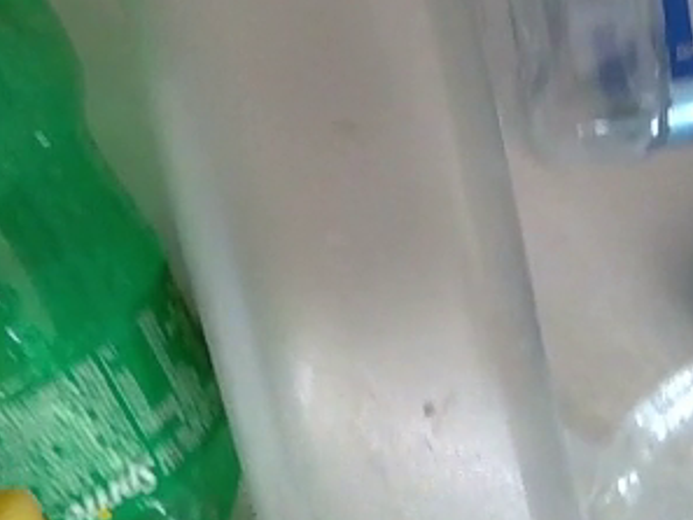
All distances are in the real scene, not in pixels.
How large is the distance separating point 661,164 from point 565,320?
0.130 ft

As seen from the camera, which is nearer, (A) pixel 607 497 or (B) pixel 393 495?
(B) pixel 393 495

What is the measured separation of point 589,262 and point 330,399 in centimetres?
7.7

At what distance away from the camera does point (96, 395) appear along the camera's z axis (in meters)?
0.146

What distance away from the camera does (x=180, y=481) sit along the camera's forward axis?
0.157m

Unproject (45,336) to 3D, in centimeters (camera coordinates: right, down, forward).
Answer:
(-4.6, 1.1, 14.2)

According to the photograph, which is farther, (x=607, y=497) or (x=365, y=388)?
(x=607, y=497)

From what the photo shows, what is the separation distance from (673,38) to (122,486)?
0.110 meters

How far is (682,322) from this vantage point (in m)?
0.202

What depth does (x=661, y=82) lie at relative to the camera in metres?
0.135

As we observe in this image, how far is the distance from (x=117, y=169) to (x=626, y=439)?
0.417 ft

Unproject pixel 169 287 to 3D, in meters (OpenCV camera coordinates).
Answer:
(-0.030, 0.005, 0.160)

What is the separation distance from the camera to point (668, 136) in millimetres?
140

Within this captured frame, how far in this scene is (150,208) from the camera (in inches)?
7.63

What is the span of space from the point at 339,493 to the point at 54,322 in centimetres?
5.3

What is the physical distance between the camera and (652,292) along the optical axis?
0.200m

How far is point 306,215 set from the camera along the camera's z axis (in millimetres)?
143

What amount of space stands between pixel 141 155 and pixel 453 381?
85 millimetres

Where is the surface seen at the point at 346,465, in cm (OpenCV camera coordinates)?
(0.0, 3.3, 15.2)

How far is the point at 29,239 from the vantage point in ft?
0.465
